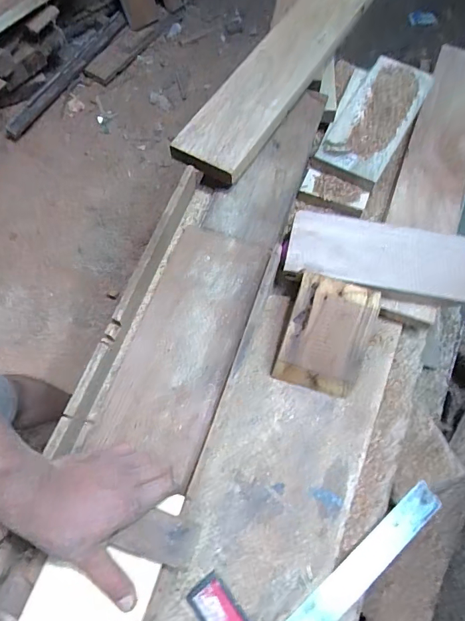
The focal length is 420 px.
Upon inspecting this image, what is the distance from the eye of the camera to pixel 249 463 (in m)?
0.534

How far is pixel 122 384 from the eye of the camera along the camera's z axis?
51.1 centimetres

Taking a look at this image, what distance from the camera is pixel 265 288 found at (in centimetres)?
52.6

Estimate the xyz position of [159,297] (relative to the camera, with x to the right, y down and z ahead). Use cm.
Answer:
(-9.7, -1.7, 56.0)

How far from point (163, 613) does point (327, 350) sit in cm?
35.4

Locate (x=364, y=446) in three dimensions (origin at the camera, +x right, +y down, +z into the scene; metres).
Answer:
(0.170, 0.175, 0.546)

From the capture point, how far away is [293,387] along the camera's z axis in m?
0.576

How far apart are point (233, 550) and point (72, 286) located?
1015 millimetres

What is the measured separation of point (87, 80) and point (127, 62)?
192mm

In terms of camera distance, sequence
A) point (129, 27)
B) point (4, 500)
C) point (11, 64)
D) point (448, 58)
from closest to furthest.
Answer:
point (4, 500), point (448, 58), point (11, 64), point (129, 27)

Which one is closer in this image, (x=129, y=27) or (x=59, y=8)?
(x=59, y=8)

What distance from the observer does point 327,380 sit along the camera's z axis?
0.562 metres

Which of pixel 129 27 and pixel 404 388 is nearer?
pixel 404 388

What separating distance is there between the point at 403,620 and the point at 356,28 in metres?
2.536

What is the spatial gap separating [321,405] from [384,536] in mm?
168

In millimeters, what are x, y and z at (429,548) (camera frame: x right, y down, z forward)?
(419, 506, 900)

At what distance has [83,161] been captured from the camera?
1.511 metres

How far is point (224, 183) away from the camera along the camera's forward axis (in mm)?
618

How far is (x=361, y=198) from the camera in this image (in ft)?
2.231

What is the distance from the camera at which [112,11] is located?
5.649 ft

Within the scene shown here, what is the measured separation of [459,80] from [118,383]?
32.51 inches

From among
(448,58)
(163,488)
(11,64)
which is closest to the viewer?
(163,488)

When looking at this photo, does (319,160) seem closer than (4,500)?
No
